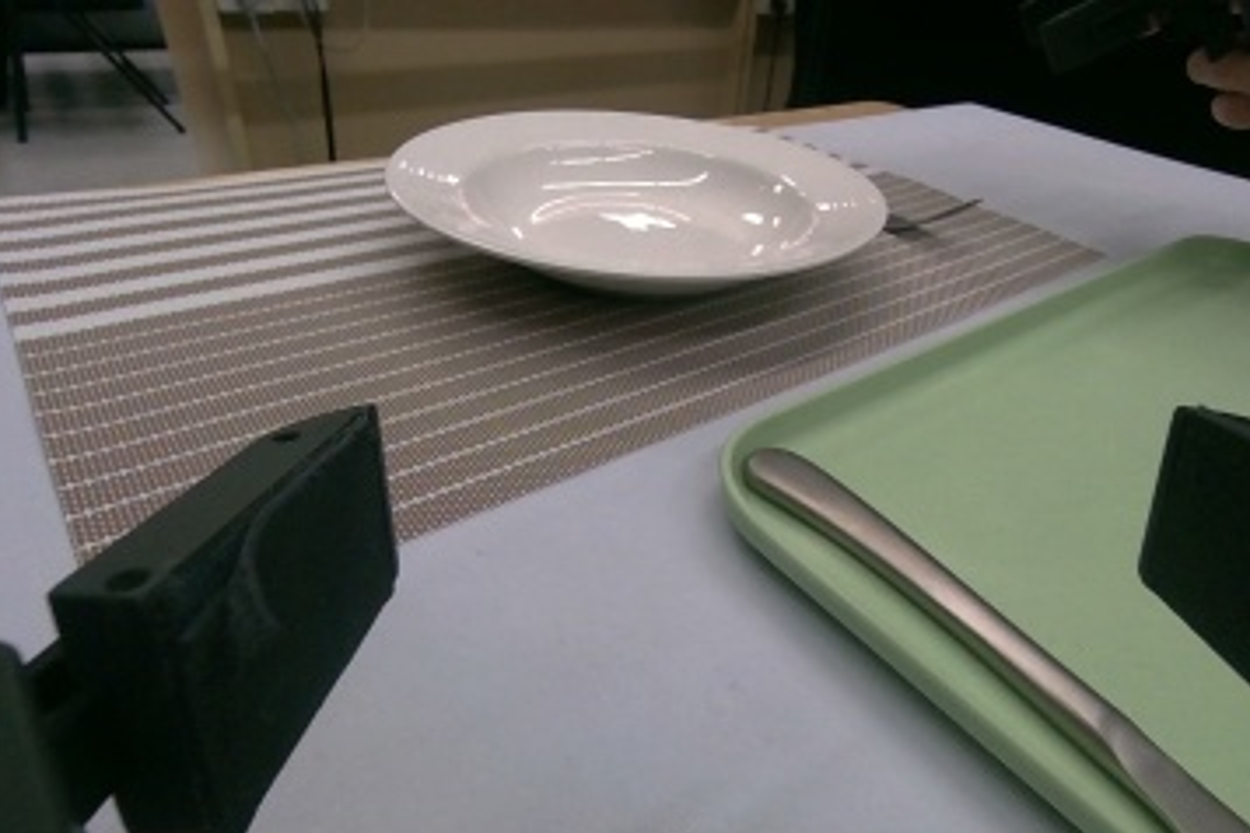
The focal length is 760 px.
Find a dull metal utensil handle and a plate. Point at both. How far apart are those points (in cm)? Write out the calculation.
Dull metal utensil handle: at (793, 481), depth ≈ 20.8 cm
Plate: at (639, 201), depth ≈ 38.4 cm
Gap across the image ≈ 13.8 cm
Depth gap = 38.4 − 20.8 = 17.6 cm
Distance = √(gap across the image² + depth gap²) = √(13.8² + 17.6²) = 22.4 cm
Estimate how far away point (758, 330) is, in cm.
29.9
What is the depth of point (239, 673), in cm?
6.2
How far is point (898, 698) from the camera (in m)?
0.17
